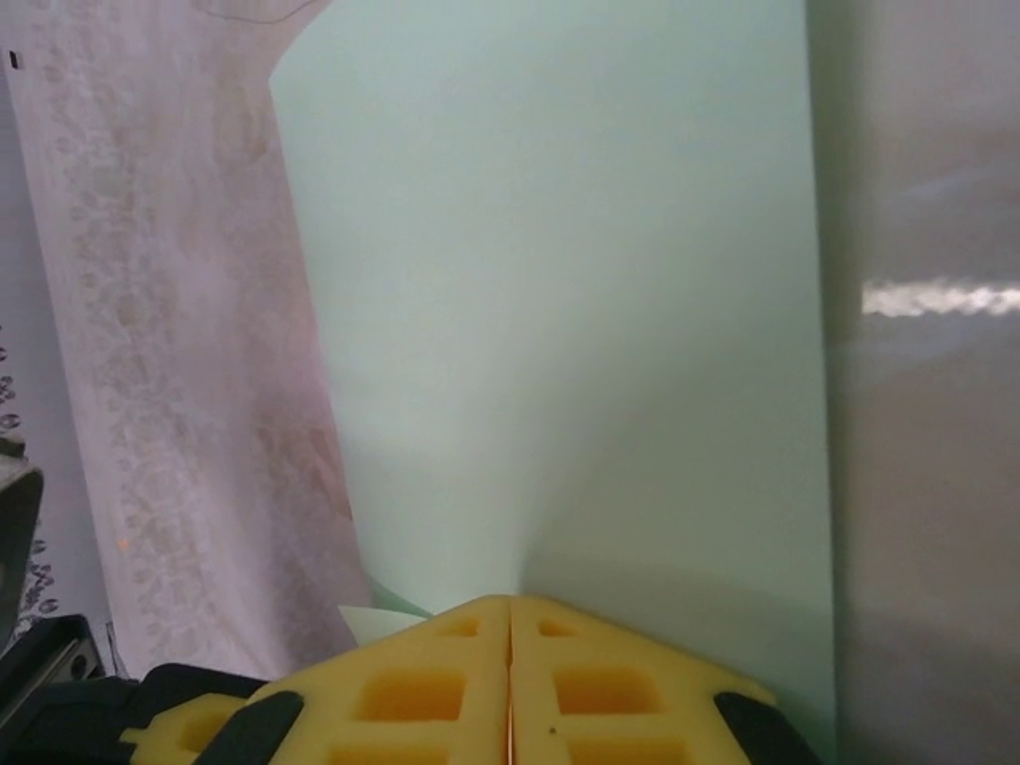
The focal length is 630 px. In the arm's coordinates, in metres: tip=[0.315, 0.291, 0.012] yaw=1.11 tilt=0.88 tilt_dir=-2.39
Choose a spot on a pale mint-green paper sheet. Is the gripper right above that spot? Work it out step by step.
Pale mint-green paper sheet: at (553, 198)
Where the gripper would land: (537, 615)
Error right in the picture ≈ 0.006 m
Error up in the picture ≈ 0.061 m
Picture right, in the arm's axes = (cos(yaw), sin(yaw)) = (cos(1.11), sin(1.11)) = (0.445, 0.896)
Picture up, in the arm's axes = (-sin(yaw), cos(yaw)) = (-0.896, 0.445)
Move = error right * picture right + error up * picture up = 0.006 * (0.445, 0.896) + 0.061 * (-0.896, 0.445) = (-0.052, 0.033) m
Target = tip + move = (0.315, 0.291) + (-0.052, 0.033) = (0.263, 0.324) m
Distance to move = sqrt((-0.052)^2 + 0.033^2) = 0.062 m
Lined up (within 0.02 m)? 0.062 >= 0.02, so no
